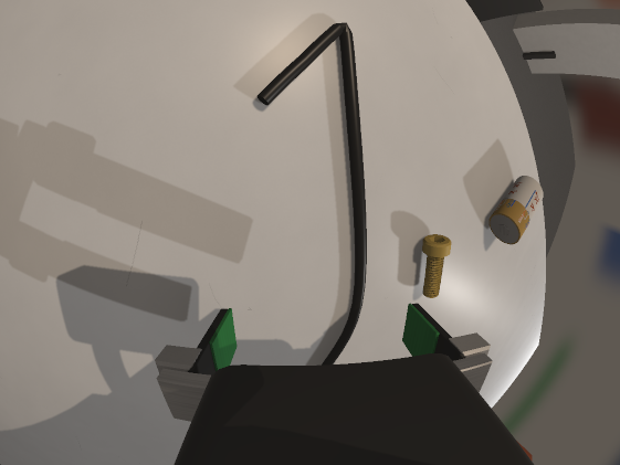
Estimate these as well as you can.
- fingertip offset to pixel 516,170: Right 20cm / up 9cm / forward 8cm
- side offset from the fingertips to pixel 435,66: Right 7cm
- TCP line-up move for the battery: Right 16cm / up 6cm
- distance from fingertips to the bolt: 8cm
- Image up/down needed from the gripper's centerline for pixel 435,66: Up
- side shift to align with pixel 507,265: Right 23cm
